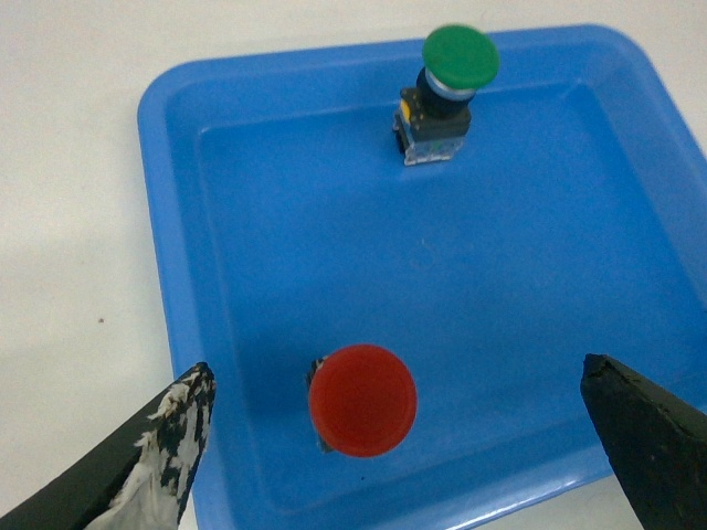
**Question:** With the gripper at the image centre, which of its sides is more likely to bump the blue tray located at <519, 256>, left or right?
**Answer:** Right.

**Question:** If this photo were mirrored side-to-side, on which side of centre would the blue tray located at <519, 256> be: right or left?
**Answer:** Left.

